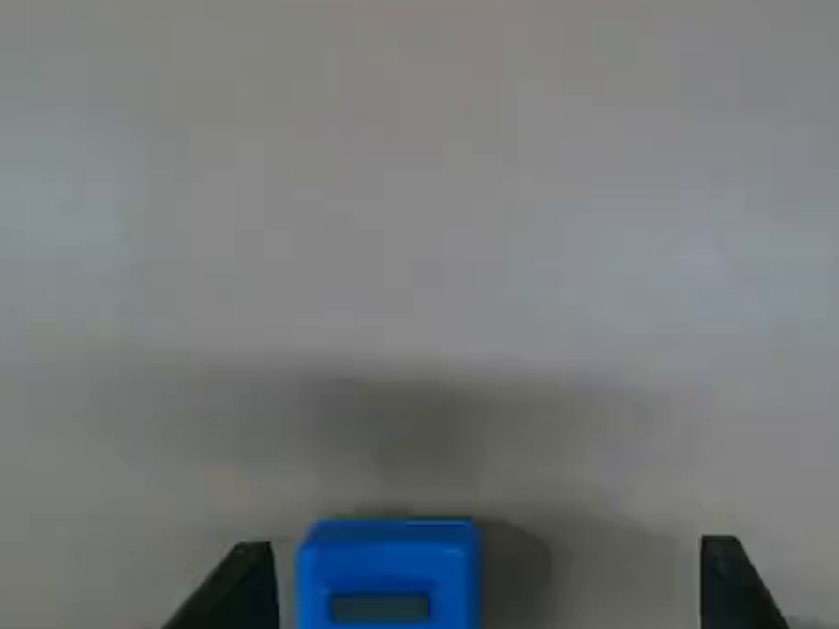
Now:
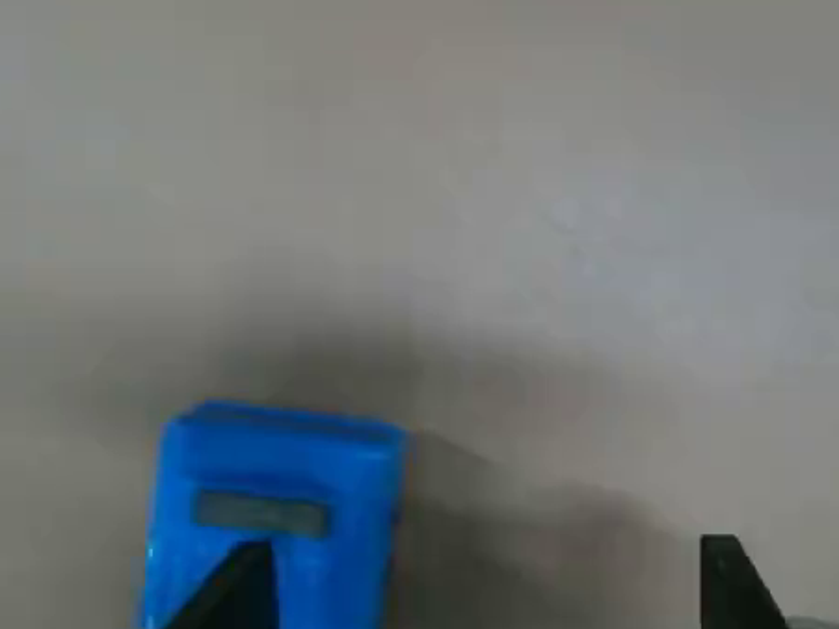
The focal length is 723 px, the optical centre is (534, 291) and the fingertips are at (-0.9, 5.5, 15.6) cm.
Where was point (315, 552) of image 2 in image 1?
out of view
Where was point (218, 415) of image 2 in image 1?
[335, 534]
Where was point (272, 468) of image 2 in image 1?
[381, 570]
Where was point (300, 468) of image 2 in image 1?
[401, 566]
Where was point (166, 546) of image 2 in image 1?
out of view
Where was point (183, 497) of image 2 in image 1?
[318, 604]
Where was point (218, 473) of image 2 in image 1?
[342, 580]
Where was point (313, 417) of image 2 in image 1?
[403, 521]
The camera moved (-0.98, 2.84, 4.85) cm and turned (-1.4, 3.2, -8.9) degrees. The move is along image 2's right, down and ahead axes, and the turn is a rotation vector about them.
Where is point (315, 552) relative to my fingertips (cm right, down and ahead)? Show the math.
Match in image 1: out of view, so can't triangulate
Depth ≈ 16.2 cm
Right of the camera = (x − centre x) × depth ÷ focal length = (315 − 534) × 16.2 ÷ 723 = -4.9 cm
Down from the camera = (y − centre y) × depth ÷ focal length = (552 − 291) × 16.2 ÷ 723 = 5.8 cm
From the fingertips = (right, down, depth) − fingertips = (-4.9, 5.8, 16.2) − (-0.9, 5.5, 15.6) = (-4.0, 0.3, 0.6) cm
Is that point where the fingertips would close? maybe
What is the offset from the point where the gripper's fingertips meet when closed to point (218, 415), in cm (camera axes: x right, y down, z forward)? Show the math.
Match in image 1: (335, 534)
Lens distortion: small
Corrected for the turn = (335, 534) rotated by (1.4, -3.2, 8.9) degrees = (258, 482)
Parallax in y = 482 − 415 = 67 px
Pixels from centre = 482 − 291 = 191 px
Depth = (focal length × move down − pixels from centre × move ahead) ÷ parallax = (723 × 2.84 − 191 × 4.85) ÷ 67 = (2053.32 − 926.35) ÷ 67 = 1126.97 ÷ 67 = 16.8 cm
Right of the camera = (x − centre x) × depth ÷ focal length = (218 − 534) × 16.8 ÷ 723 = -7.3 cm
Down from the camera = (y − centre y) × depth ÷ focal length = (415 − 291) × 16.8 ÷ 723 = 2.9 cm
From the fingertips = (right, down, depth) − fingertips = (-7.3, 2.9, 16.8) − (-0.9, 5.5, 15.6) = (-6.4, -2.6, 1.2) cm
Is that point where the fingertips would close? no
